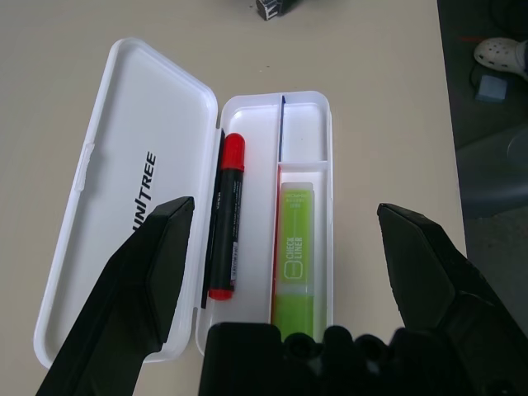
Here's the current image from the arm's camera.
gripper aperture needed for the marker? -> 1.6 centimeters
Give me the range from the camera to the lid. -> 19.2 centimeters
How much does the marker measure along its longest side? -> 12.5 centimeters
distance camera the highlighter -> 21.5 centimeters
